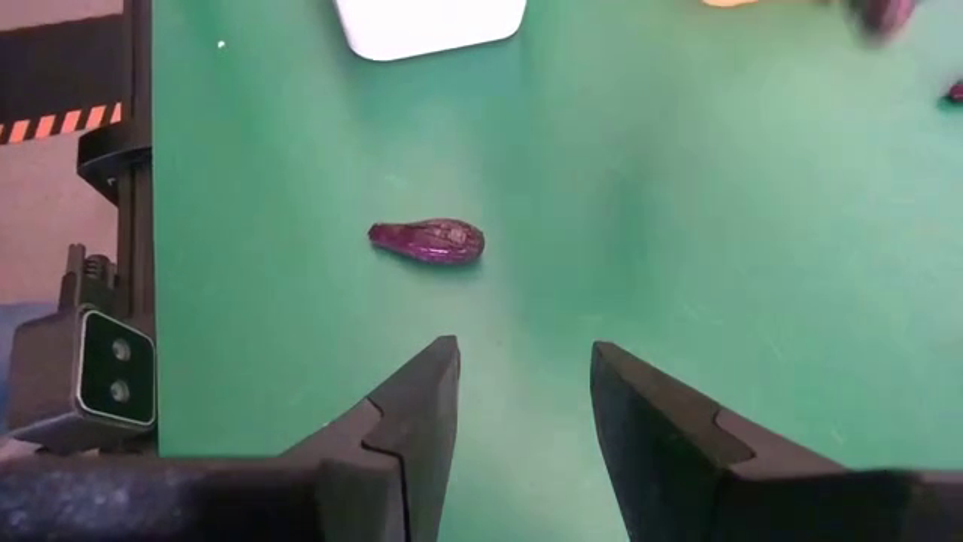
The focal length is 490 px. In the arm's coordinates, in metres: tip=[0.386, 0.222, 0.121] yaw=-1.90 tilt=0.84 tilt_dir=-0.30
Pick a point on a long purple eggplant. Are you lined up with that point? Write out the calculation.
Long purple eggplant: at (443, 241)
Going straight down, the gripper lands at: (515, 440)
Offset right in the picture ≈ -0.034 m
Offset up in the picture ≈ 0.094 m
Picture right, in the arm's axes = (cos(yaw), sin(yaw)) = (cos(-1.90), sin(-1.90)) = (-0.323, -0.946)
Picture up, in the arm's axes = (-sin(yaw), cos(yaw)) = (0.946, -0.323)
Move = offset right × picture right + offset up × picture up = -0.034 × (-0.323, -0.946) + 0.094 × (0.946, -0.323) = (0.100, 0.002) m
Goal = tip + move = (0.386, 0.222) + (0.100, 0.002) = (0.486, 0.224) m
Distance to move = √(0.100² + 0.002²) = 0.100 m
Lined up (within 0.02 m)? 0.100 ≥ 0.02, so no
